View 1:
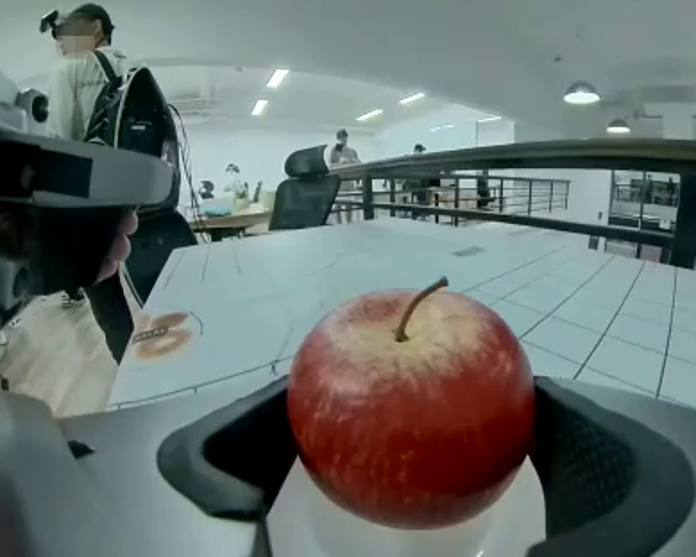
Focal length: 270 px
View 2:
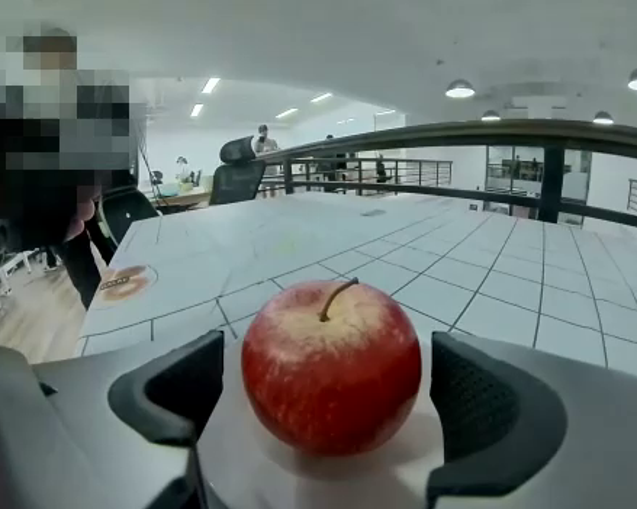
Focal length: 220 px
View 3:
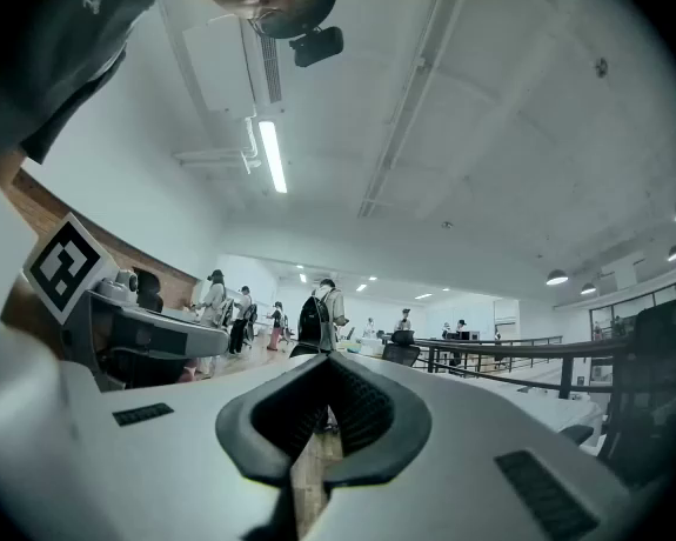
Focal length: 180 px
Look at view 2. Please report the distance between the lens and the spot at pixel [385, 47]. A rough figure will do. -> Approximately 295 cm.
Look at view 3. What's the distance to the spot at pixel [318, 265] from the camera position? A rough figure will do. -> 363 cm or so.
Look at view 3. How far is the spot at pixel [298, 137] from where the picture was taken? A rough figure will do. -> That's 220 cm.
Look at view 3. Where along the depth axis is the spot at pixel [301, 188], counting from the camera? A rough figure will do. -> 328 cm or so.
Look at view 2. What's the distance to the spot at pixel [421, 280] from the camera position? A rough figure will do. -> Approximately 24 cm.
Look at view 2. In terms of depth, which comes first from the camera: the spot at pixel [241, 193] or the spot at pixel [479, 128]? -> It's the spot at pixel [479, 128].
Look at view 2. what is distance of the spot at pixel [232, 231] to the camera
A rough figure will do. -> That's 49 cm.
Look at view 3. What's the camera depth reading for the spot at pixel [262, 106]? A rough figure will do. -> That's 168 cm.
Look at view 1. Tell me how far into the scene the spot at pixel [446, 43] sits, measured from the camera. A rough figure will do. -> Roughly 274 cm.
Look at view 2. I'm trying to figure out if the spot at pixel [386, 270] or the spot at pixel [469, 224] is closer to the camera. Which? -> The spot at pixel [386, 270], by the look of it.
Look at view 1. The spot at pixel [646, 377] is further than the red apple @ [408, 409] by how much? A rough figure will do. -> by 7 cm
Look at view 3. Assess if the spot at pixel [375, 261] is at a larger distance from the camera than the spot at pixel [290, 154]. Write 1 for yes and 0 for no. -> 1
